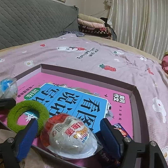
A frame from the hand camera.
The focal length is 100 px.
**Question:** The white egg located at (72,137) — depth?
**Answer:** Around 81mm.

**Question:** Point (73,101) — depth?
**Answer:** Around 203mm.

**Question:** Point (137,114) — depth?
**Answer:** Around 179mm.

**Question:** Point (72,126) — depth?
**Answer:** Around 89mm.

**Question:** Point (31,105) — depth?
**Answer:** Around 150mm.

